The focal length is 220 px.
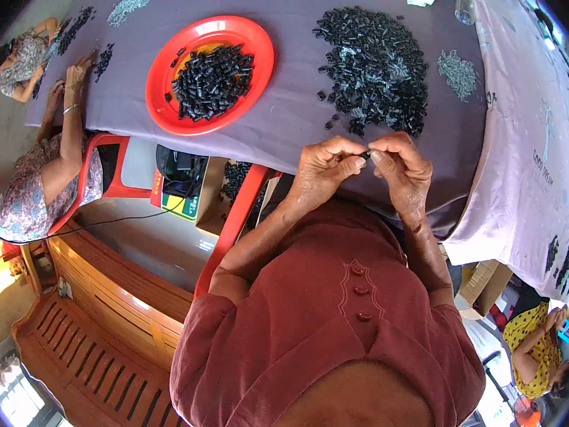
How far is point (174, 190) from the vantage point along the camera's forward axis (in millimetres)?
825

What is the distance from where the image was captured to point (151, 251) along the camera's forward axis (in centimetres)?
104.0

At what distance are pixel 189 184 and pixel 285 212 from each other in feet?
2.180

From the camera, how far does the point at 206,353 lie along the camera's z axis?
0.160 meters

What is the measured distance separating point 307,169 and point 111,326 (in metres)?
1.215

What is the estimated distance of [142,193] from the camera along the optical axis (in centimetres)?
84.3

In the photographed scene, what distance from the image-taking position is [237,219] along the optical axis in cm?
40.9

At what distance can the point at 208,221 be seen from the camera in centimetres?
88.1

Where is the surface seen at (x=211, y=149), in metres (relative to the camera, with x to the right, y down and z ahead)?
(-0.133, -0.119, 0.374)

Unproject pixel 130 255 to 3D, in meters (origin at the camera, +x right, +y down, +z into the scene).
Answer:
(-0.868, 0.230, 0.991)

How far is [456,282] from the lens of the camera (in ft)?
2.292

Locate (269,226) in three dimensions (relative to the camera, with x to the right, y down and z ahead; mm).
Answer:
(-21, 17, 303)

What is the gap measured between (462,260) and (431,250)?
431 mm

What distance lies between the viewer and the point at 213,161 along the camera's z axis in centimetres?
81.2

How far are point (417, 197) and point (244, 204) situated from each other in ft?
0.965

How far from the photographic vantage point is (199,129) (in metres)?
0.347
